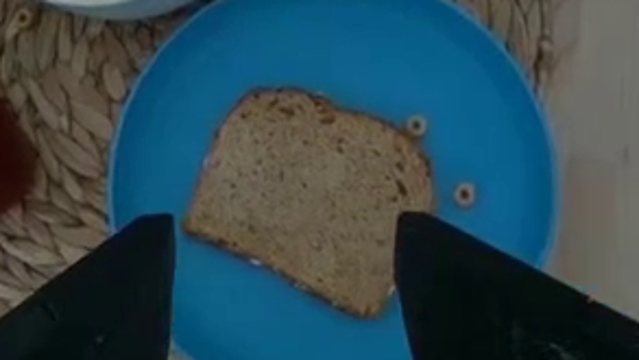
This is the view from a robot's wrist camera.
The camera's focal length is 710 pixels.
How far into the scene is the toast slice at (312, 195), counting from the camera (millimetres)? Tell me briefly.
About 337 mm.

Of the two, the spot at pixel (184, 129) and the spot at pixel (572, 315), which is closest to the camera? Tell me briefly.
The spot at pixel (572, 315) is closer to the camera.

Depth comparison between the spot at pixel (589, 358) and the blue plate at (489, 142): which is farther? Tell me briefly.
The blue plate at (489, 142), it's more distant.

Distance of the spot at pixel (171, 27) from the lens (millimetres)? Tell me briefly.
The spot at pixel (171, 27) sits about 374 mm away.

the camera and the spot at pixel (618, 40) more than 200 mm apart? Answer yes or no.
yes

Work out how far the spot at pixel (27, 269) is from the camera's viewpoint. Use millimetres. Tell me briefly.
The depth is 355 mm.

Give an estimate of the distance between the spot at pixel (171, 27) and the spot at pixel (184, 129). Use millimetres. Tell me briefly.
About 66 mm.

How far is the spot at pixel (350, 350) from me, looking through this camera (millimetres)? Tell me briefly.
321 mm from the camera.

